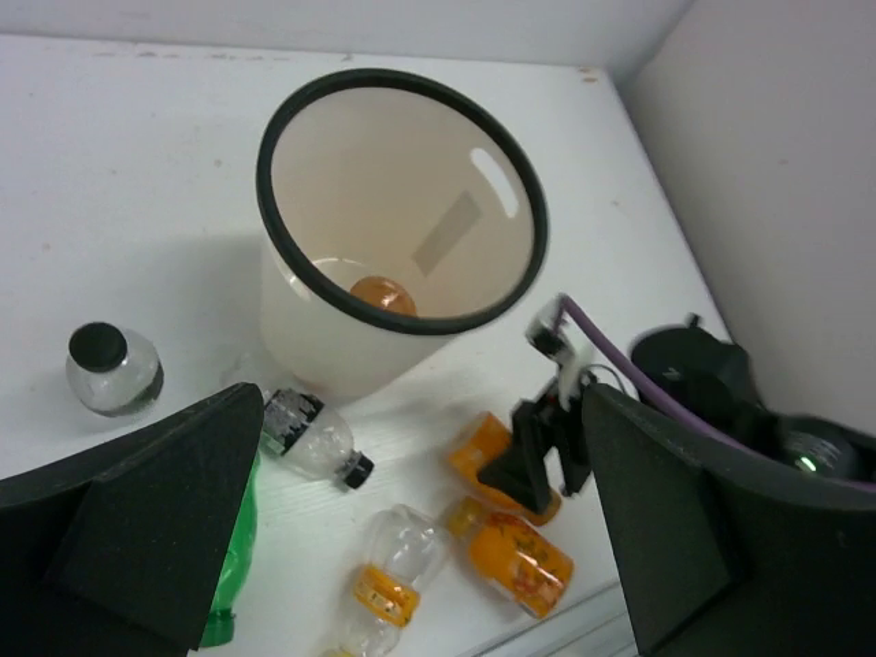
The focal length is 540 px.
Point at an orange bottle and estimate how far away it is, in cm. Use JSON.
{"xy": [485, 438], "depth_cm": 50.0}
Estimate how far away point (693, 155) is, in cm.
81.4
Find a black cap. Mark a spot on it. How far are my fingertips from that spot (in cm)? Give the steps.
Where the fingertips would meet: pixel (420, 394), depth ≈ 14.9 cm
Black cap: pixel (99, 345), depth ≈ 34.3 cm
Ahead = object depth − fingertip depth = 34.3 − 14.9 = 19.4 cm
Right of the fingertips ≈ -21.6 cm
Down from the fingertips ≈ -1.0 cm
Total distance = √(ahead² + right² + down²) = √(19.4² + (-21.6)² + (-1.0)²) = 29.1 cm
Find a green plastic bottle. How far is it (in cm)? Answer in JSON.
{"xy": [238, 557], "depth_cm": 41.2}
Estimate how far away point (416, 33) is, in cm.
68.7
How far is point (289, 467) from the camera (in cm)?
48.5
